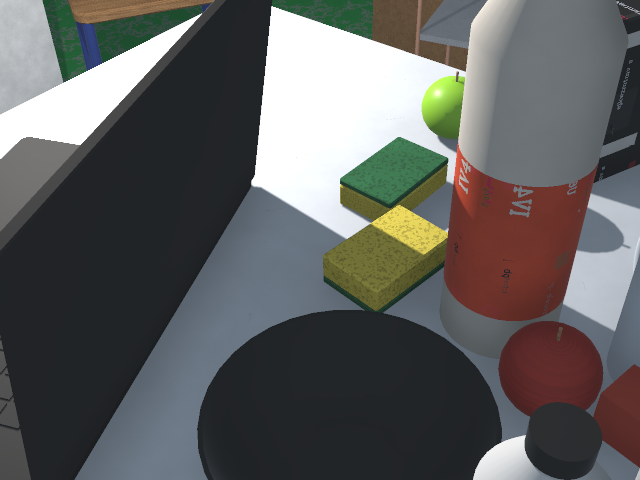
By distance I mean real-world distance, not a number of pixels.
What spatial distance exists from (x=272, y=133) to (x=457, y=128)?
18.4cm

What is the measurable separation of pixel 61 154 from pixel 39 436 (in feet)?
1.290

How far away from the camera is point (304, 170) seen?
76.1 centimetres

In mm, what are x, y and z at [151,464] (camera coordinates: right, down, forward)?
(-108, 145, 519)

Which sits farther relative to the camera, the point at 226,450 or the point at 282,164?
the point at 282,164

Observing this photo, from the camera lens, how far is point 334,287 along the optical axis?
636 mm

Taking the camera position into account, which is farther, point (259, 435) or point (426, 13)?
point (426, 13)

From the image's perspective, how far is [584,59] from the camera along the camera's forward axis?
1.404 feet

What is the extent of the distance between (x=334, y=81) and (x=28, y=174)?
338 millimetres

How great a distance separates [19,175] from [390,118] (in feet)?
1.197

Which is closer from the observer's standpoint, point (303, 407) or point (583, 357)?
point (583, 357)

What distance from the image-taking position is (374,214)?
2.277 ft

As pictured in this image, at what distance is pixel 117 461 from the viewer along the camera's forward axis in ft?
1.711

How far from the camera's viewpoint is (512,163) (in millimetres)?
473

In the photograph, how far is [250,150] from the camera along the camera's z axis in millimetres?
698

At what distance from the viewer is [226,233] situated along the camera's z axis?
0.693m

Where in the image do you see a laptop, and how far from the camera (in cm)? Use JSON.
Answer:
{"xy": [119, 236], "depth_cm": 46.1}

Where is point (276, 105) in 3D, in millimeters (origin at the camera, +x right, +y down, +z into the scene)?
(-46, -142, 850)
